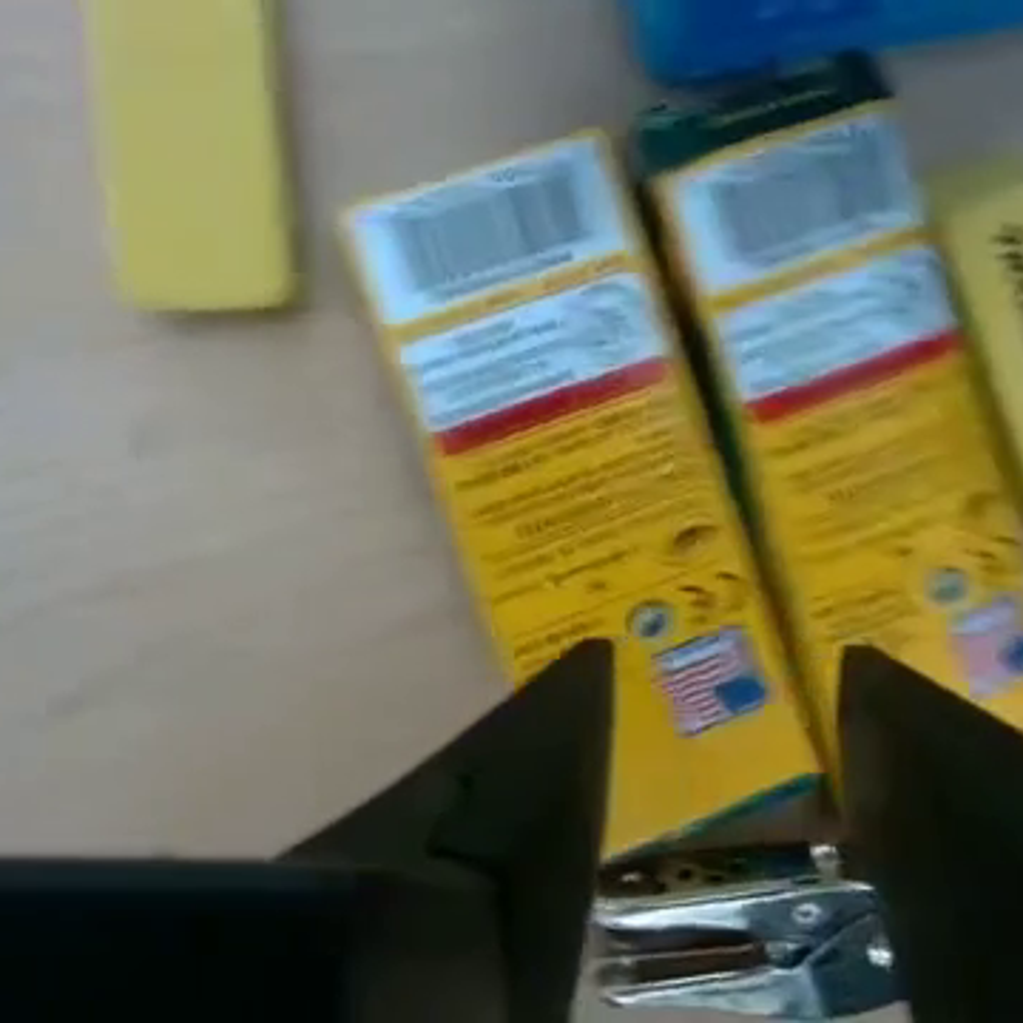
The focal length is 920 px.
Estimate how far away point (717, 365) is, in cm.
12.5
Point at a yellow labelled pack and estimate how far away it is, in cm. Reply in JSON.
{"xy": [498, 254], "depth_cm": 12.1}
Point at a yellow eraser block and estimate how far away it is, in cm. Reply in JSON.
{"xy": [183, 52], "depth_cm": 11.7}
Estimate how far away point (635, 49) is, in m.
0.134
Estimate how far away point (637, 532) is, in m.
0.125
